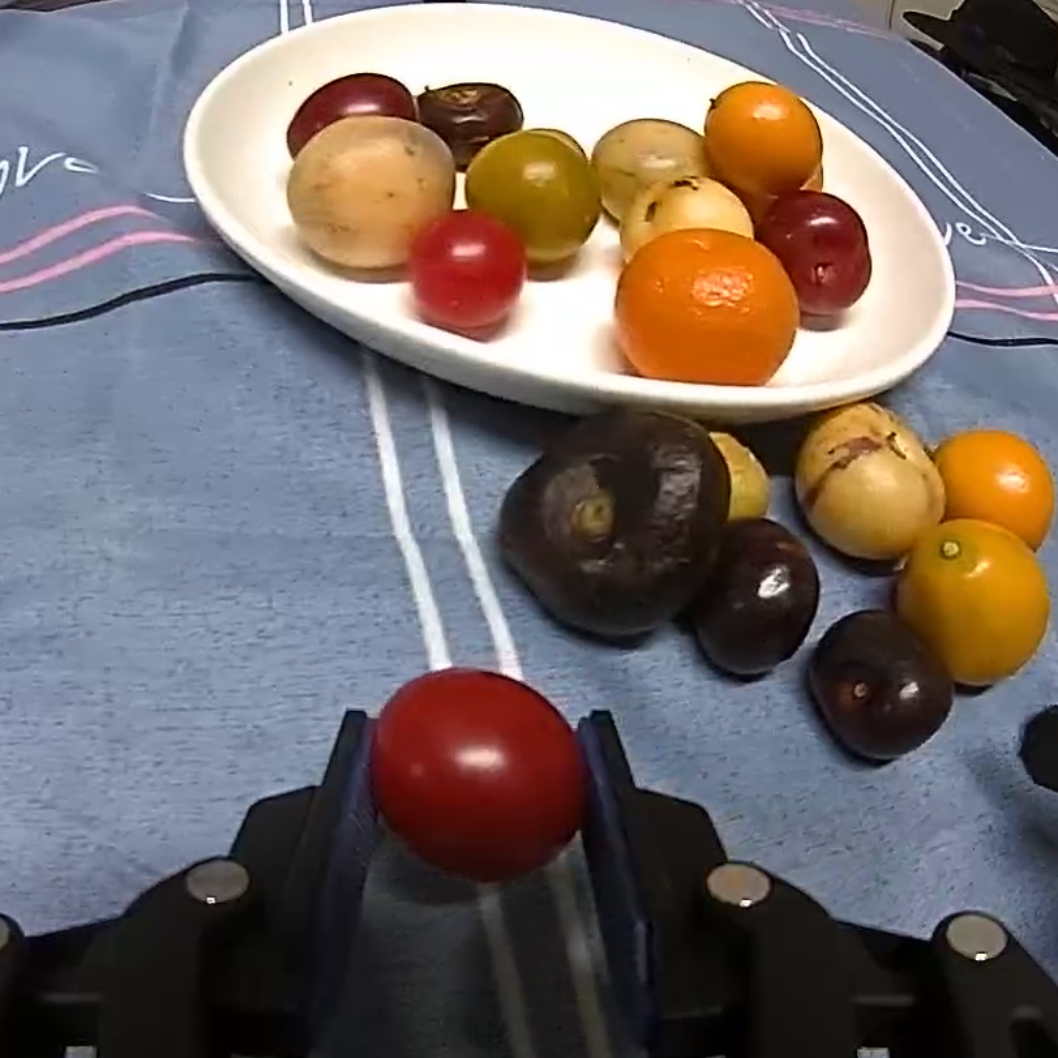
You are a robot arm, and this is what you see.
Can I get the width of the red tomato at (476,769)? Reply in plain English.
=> The red tomato at (476,769): about 1.2 in.
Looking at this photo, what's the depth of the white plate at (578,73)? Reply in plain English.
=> Approximately 12.2 in.
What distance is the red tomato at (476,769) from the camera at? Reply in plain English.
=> I'd estimate 3.9 in.
